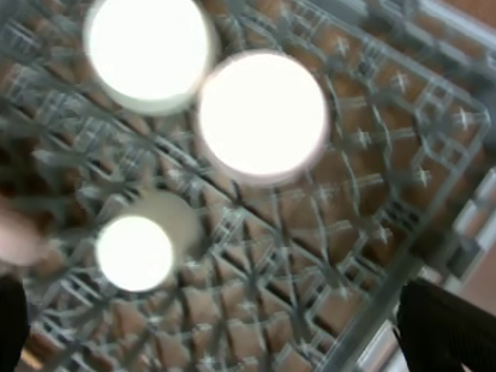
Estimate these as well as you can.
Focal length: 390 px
Query: Dragging the white bowl near x=149, y=42 to the right in the image: away from the centre or toward the centre?
Result: toward the centre
Query: If the robot kept only the right half of the image, would the white bowl near x=149, y=42 still be visible?
Result: no
